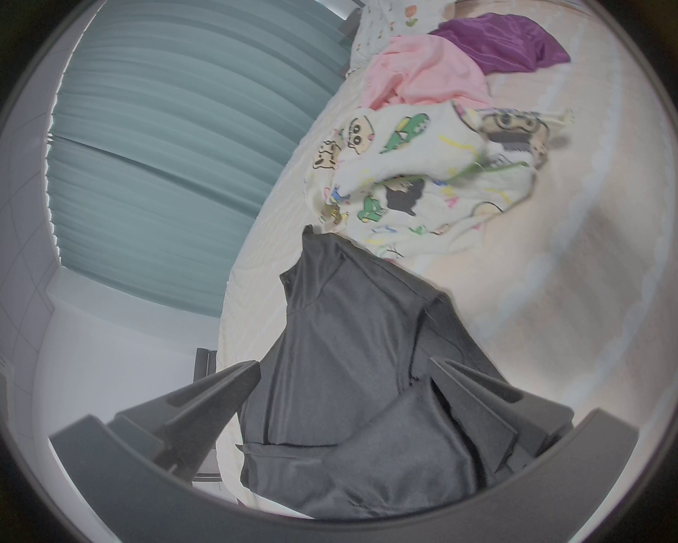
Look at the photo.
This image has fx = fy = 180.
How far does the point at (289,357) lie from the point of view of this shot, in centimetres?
Roughly 27.7 centimetres.
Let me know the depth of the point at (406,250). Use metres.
I'd say 0.163 metres.
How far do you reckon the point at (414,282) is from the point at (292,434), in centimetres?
I get 27.8 centimetres.
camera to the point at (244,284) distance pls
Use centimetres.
Roughly 74.9 centimetres.
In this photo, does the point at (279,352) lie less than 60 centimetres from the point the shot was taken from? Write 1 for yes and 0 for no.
1
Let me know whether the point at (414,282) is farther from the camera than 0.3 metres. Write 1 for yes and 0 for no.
0
